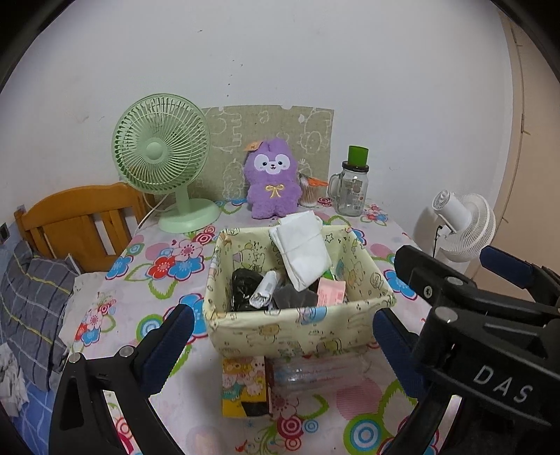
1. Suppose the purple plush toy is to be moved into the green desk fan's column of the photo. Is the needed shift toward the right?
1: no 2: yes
1
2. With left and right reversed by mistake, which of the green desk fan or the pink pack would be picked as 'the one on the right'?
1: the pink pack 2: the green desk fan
2
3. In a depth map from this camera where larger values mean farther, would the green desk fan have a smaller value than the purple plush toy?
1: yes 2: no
1
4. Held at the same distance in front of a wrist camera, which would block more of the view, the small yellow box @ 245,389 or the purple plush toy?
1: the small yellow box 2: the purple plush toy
2
